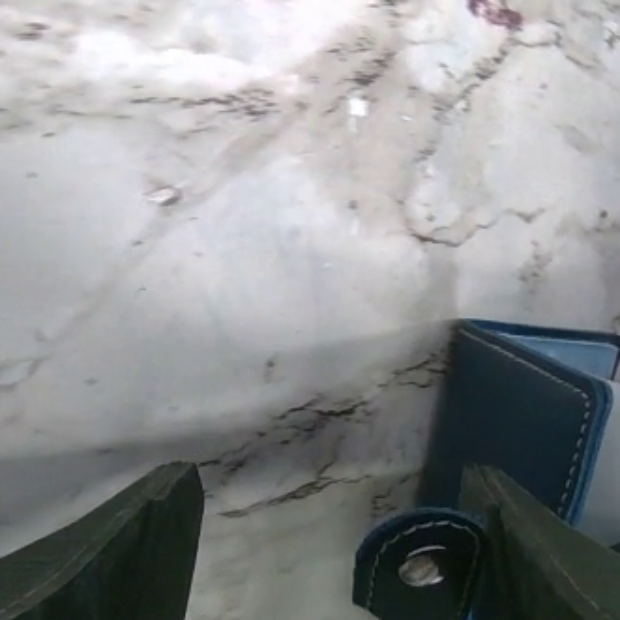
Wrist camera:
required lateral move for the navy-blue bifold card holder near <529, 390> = right
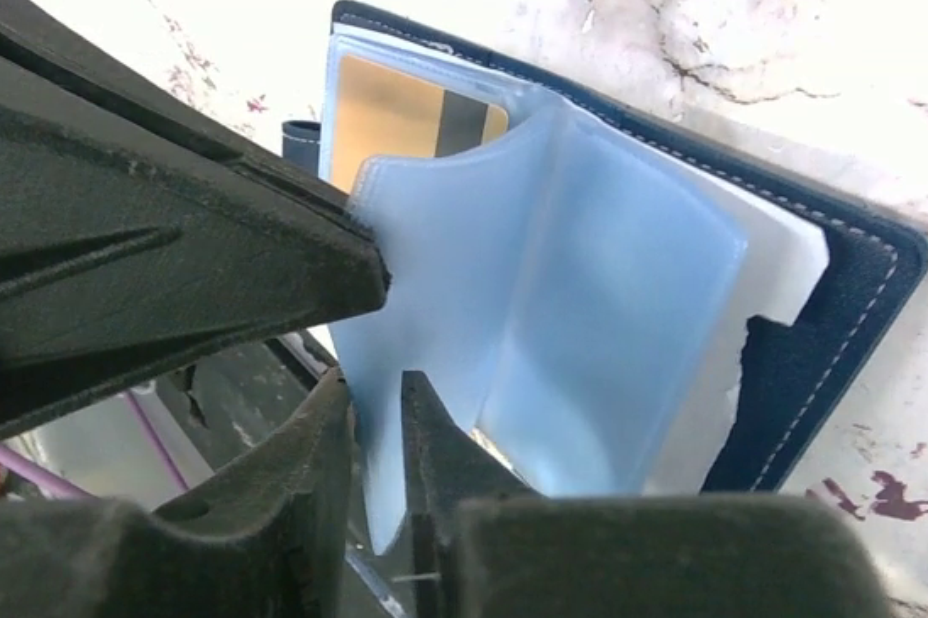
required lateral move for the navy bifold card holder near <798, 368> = right
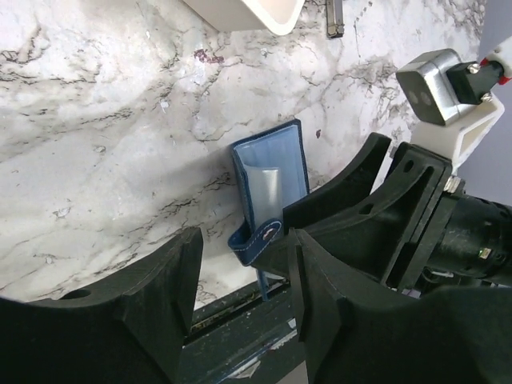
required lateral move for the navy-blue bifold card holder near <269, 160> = right
